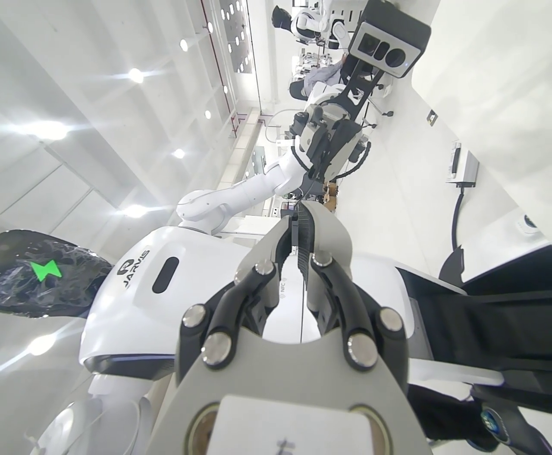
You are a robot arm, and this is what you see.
[request] What's the camera depth reading for the point at (501, 315)?
A) 0.50 m B) 0.24 m C) 0.11 m D) 0.05 m
[reply] A
[request] Find the distance between the point at (212, 194) and the camera.
A) 2.08 m B) 0.55 m C) 4.04 m D) 1.07 m
[reply] B
[request] Am I right that the point at (192, 124) is closer to the camera than the point at (258, 432), or not?
A) Yes B) No
[reply] B
[request] How far away from the viewer does the point at (77, 201) sit?
A) 5.05 m B) 3.32 m
[reply] B
[request] Where along the depth axis is the point at (333, 13), counting from the camera?
A) 1.17 m B) 2.40 m C) 0.57 m
[reply] B
[request] Please tell me the depth of the point at (164, 28) as seen from the camera.
A) 4.13 m B) 2.18 m
[reply] A
